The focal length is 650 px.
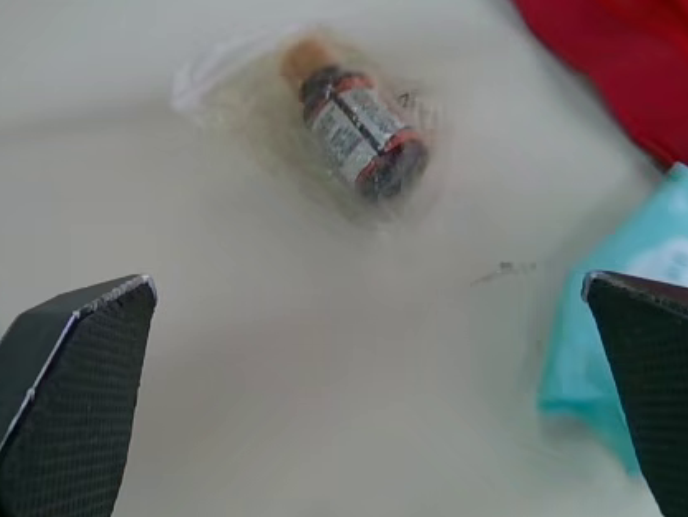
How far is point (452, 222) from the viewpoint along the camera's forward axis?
21.2cm

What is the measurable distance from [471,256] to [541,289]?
0.024m

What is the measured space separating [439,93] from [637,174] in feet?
0.243

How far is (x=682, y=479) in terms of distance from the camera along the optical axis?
0.080 meters

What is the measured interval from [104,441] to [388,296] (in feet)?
0.418

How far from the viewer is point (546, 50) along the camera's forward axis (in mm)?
254

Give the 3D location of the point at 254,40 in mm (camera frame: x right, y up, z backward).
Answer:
(-34, 82, -240)

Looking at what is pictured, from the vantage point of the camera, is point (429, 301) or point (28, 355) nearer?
point (28, 355)

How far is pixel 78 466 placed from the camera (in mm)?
69

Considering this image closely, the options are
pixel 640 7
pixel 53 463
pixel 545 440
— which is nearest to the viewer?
pixel 53 463

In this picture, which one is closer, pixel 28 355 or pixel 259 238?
pixel 28 355

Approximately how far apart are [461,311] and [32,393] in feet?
0.491

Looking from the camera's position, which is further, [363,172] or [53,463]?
[363,172]

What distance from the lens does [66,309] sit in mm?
75

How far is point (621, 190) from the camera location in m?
0.223

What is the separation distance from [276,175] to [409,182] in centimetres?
4.5

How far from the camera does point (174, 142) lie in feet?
0.706

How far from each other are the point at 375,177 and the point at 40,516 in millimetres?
162

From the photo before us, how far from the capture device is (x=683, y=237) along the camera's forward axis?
0.198 m

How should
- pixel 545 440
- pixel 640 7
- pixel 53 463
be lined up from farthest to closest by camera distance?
1. pixel 640 7
2. pixel 545 440
3. pixel 53 463

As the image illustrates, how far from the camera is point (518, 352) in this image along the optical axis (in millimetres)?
191

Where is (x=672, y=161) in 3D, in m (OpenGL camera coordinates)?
(0.114, 0.034, -0.231)

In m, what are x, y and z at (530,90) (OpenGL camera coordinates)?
(0.069, 0.062, -0.243)
